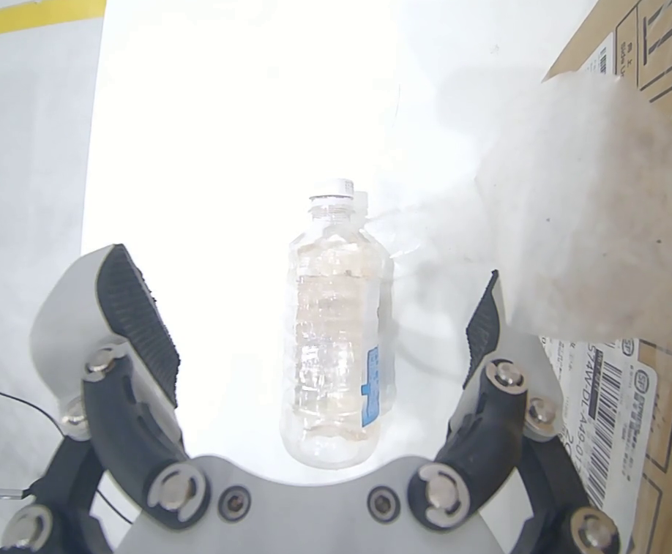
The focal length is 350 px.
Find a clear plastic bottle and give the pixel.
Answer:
(337, 336)

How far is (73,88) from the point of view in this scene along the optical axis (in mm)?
970

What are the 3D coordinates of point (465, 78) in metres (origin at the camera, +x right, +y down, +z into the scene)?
(0.089, -0.136, 0.235)

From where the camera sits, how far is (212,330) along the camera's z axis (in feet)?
0.951

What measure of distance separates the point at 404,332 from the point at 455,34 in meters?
0.211

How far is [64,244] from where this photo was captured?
101.9 cm

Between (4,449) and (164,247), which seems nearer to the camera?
(164,247)

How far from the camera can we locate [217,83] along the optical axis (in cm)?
27.2

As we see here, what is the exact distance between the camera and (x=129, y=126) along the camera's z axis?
0.293 metres

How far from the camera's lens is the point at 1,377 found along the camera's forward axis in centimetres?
111.2

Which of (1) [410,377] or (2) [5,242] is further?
(2) [5,242]

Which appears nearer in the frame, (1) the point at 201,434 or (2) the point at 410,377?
(2) the point at 410,377

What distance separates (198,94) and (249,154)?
0.237 feet

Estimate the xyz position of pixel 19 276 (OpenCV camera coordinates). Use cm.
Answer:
(-104.9, 0.1, 105.8)

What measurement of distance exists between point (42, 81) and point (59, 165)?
28.8cm

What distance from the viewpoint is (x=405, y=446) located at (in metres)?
0.262

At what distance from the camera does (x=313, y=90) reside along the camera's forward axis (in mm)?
257

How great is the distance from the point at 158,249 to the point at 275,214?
0.114 meters
